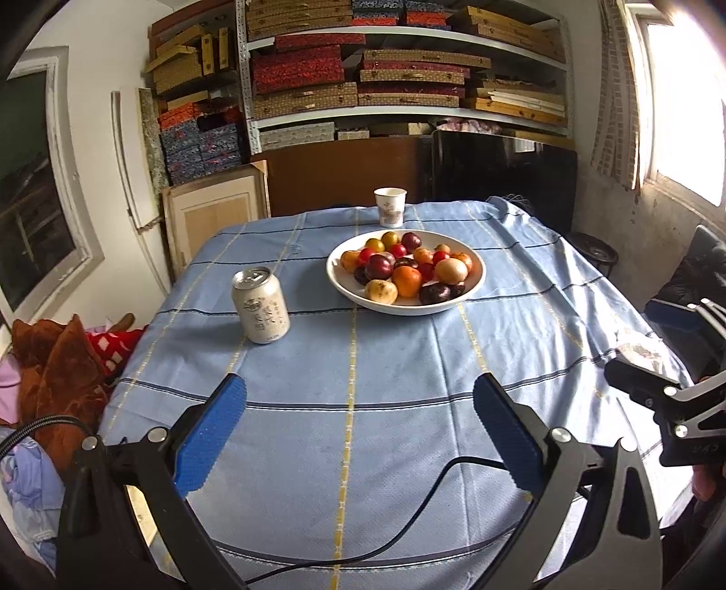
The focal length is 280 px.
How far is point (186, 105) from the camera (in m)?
1.092
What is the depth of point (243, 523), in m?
0.172
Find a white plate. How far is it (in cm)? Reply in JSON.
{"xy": [472, 283], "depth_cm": 40.2}
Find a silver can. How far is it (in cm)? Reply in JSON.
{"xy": [258, 300], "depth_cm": 32.1}
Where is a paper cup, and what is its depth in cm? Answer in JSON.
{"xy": [389, 199], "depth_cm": 60.4}
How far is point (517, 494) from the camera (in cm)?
17.0
